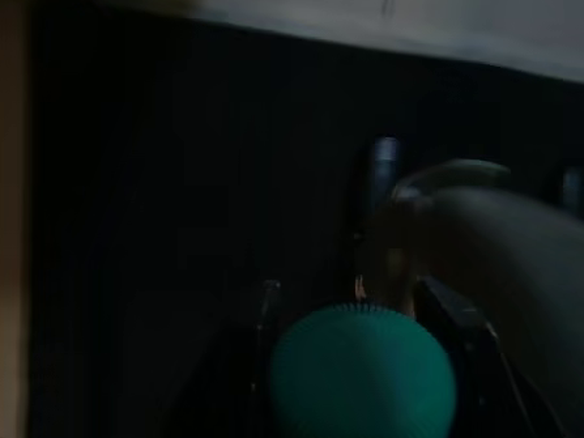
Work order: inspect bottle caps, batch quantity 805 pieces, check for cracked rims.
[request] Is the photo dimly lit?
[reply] Yes, it's very dark.
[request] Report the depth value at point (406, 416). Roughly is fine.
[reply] Maybe 7 cm.
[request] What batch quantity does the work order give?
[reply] The work order gives a batch quantity of 805 pieces.
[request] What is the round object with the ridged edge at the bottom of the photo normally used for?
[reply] It looks like a screw cap, which is normally used to close a bottle or jar.
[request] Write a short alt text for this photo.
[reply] Green ridged cap against a dark background
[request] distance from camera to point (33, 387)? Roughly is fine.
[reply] I'd say 68 cm.
